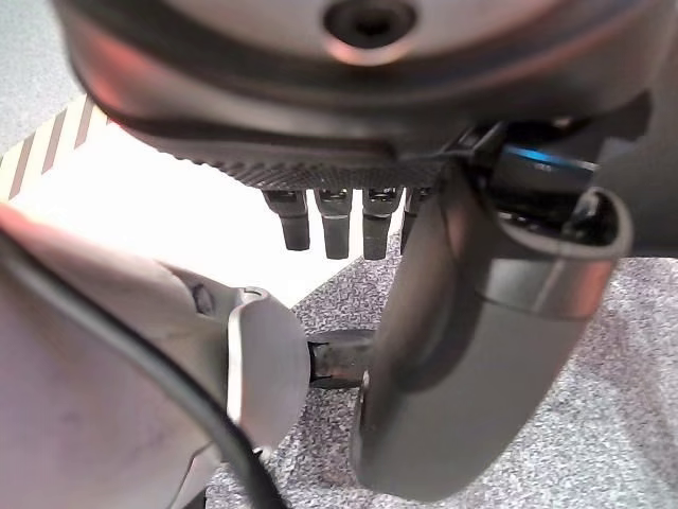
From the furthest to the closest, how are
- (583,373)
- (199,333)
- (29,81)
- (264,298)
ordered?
(29,81)
(583,373)
(264,298)
(199,333)

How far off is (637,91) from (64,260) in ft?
0.416

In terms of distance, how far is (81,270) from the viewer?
8.4cm

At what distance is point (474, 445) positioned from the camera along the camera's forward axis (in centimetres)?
7.6

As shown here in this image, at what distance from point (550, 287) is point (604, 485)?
0.500 metres

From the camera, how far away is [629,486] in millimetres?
385

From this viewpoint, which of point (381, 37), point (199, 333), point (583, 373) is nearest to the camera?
point (381, 37)

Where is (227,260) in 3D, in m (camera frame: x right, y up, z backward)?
(-0.179, 0.010, -0.455)

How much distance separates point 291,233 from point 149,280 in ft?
0.197

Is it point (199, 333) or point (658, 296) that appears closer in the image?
point (199, 333)

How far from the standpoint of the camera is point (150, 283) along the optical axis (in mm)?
104

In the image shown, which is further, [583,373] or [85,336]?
[583,373]

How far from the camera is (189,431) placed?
0.323 ft

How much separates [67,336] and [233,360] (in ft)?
0.197

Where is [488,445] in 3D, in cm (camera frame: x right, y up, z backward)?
(3.2, -4.2, -7.6)

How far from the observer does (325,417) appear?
40.5cm

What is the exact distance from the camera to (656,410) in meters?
0.406

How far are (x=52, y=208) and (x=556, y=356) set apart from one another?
25.79 inches

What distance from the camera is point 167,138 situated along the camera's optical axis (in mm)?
61

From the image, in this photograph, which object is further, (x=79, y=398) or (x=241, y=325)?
(x=241, y=325)

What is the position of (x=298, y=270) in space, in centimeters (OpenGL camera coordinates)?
(-7.8, -0.5, -45.1)

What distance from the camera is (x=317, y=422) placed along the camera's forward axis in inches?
15.86

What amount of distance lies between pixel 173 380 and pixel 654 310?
580 millimetres
